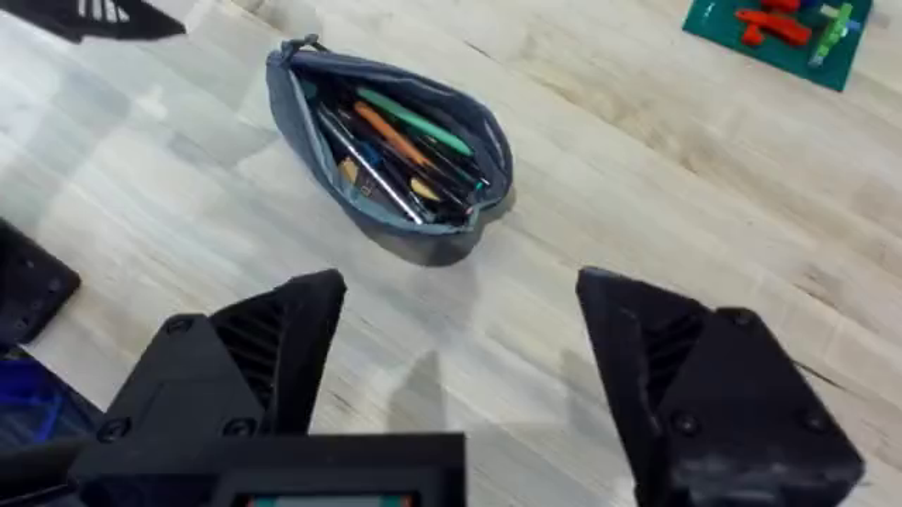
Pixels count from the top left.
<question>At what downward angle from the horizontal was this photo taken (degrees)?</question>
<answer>76°.</answer>
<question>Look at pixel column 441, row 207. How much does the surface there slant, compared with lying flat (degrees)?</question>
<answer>26°.</answer>
